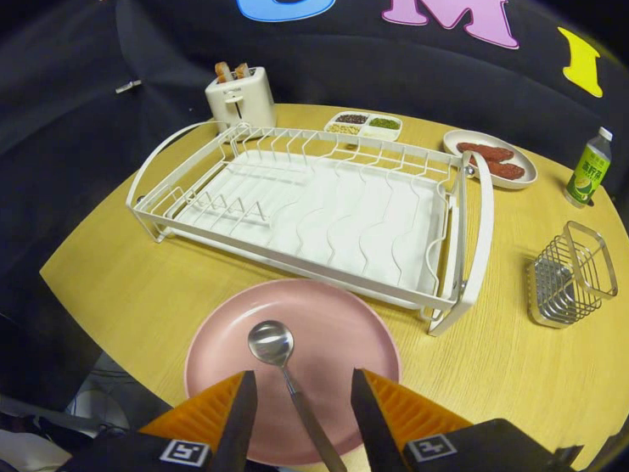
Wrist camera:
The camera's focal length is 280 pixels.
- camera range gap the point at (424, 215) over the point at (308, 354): 122 mm
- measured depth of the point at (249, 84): 447 mm
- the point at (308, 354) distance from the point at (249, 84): 519 mm
